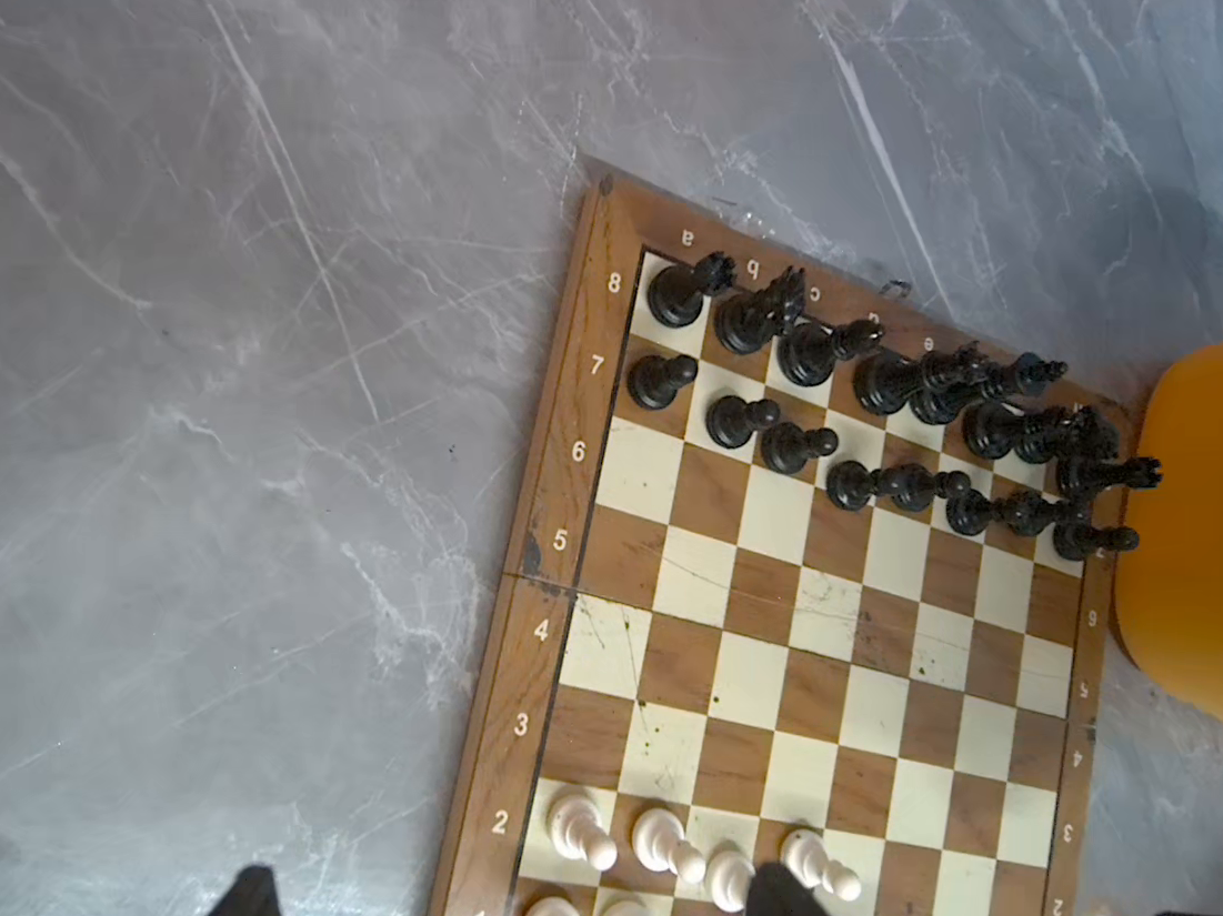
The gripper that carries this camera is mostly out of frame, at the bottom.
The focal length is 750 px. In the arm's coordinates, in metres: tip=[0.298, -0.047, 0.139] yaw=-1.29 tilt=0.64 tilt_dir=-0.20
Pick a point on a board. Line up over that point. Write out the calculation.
Board: at (762, 660)
Where the gripper would land: (364, 713)
Offset right in the picture ≈ 0.124 m
Offset up in the picture ≈ 0.010 m
Picture right, in the arm's axes = (cos(yaw), sin(yaw)) = (cos(-1.29), sin(-1.29)) = (0.277, -0.961)
Picture up, in the arm's axes = (-sin(yaw), cos(yaw)) = (0.961, 0.277)
Move = offset right × picture right + offset up × picture up = 0.124 × (0.277, -0.961) + 0.010 × (0.961, 0.277) = (0.044, -0.116) m
New position = tip + move = (0.298, -0.047) + (0.044, -0.116) = (0.342, -0.163) m
Length of the move = √(0.044² + (-0.116)²) = 0.124 m
Lined up before the move (within 0.02 m)? 0.124 ≥ 0.02, so no
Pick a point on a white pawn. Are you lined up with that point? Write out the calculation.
White pawn: at (667, 849)
Where the gripper would land: (364, 713)
Offset right in the picture ≈ 0.082 m
Offset up in the picture ≈ -0.036 m
Picture right, in the arm's axes = (cos(yaw), sin(yaw)) = (cos(-1.29), sin(-1.29)) = (0.277, -0.961)
Picture up, in the arm's axes = (-sin(yaw), cos(yaw)) = (0.961, 0.277)
Move = offset right × picture right + offset up × picture up = 0.082 × (0.277, -0.961) + (-0.036) × (0.961, 0.277) = (-0.012, -0.089) m
New position = tip + move = (0.298, -0.047) + (-0.012, -0.089) = (0.286, -0.136) m
Length of the move = √((-0.012)² + (-0.089)²) = 0.090 m
Lined up (within 0.02 m)? 0.090 ≥ 0.02, so no
